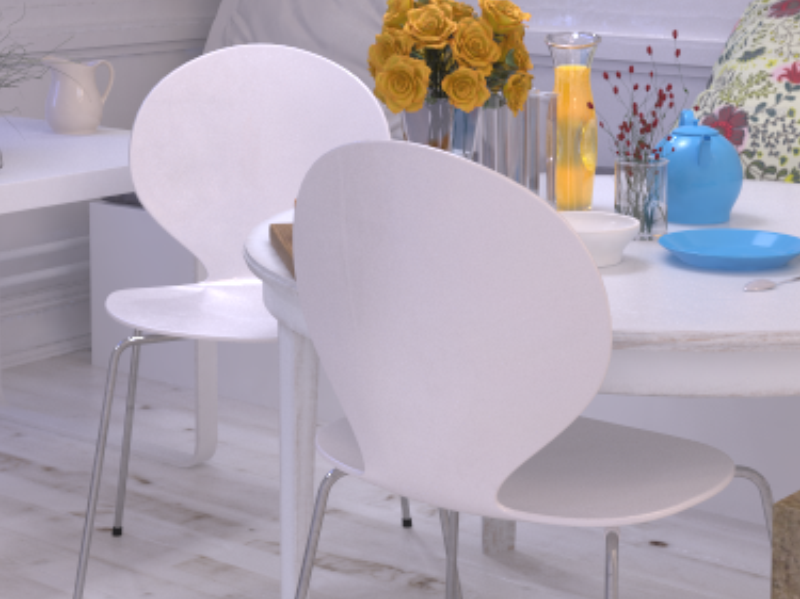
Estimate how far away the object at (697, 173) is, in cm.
276.5
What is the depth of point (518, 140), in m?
2.70
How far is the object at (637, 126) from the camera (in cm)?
261.2
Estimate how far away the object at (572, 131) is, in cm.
280.9
